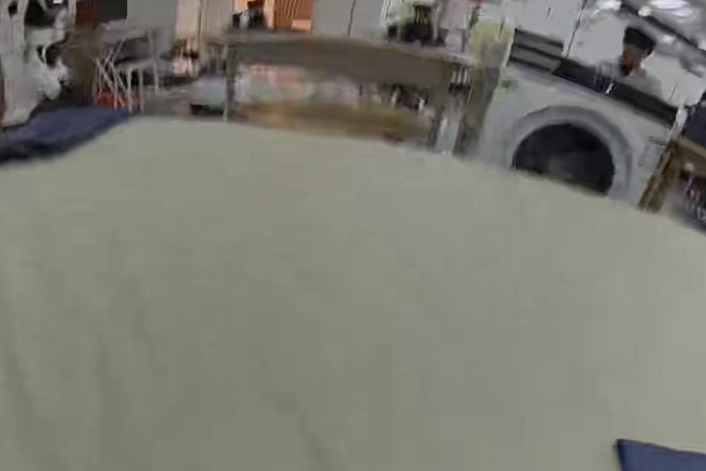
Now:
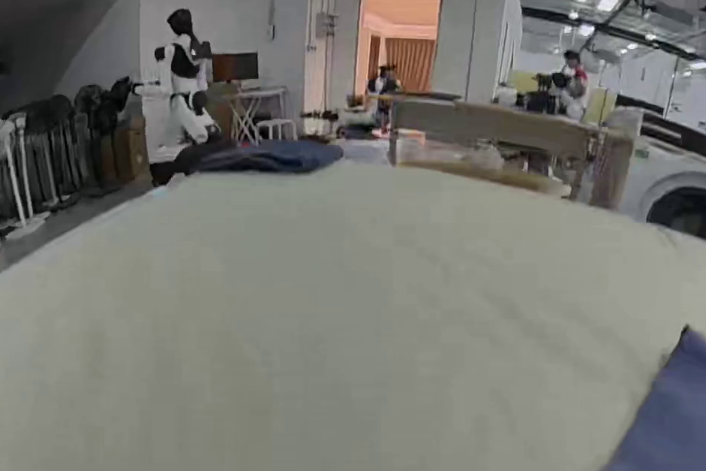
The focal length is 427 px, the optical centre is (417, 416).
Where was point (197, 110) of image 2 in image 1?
[51, 63]
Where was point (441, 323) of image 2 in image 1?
[48, 435]
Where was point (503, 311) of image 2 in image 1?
[142, 390]
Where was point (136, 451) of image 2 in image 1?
out of view
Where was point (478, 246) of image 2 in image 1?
[185, 250]
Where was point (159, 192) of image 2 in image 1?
out of view
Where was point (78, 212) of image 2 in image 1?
out of view
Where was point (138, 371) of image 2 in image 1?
out of view
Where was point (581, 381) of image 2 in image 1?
out of view
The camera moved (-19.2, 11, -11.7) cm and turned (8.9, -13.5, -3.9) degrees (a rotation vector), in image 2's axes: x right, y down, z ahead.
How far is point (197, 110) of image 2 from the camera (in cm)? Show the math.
Match in image 1: (51, 63)
Lens distortion: too large to triangulate
Depth ≈ 258.2 cm
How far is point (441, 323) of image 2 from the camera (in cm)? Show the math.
Match in image 1: (48, 435)
Lens distortion: too large to triangulate
Depth ≈ 35.5 cm
